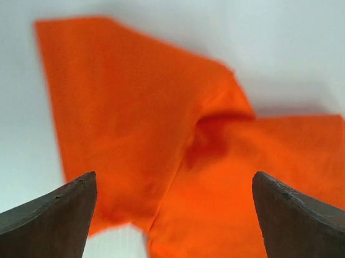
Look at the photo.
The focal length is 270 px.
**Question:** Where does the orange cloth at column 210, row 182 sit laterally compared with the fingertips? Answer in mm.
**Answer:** Right by 28 millimeters.

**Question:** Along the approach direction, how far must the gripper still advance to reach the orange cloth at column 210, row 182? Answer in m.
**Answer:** About 0.032 meters.

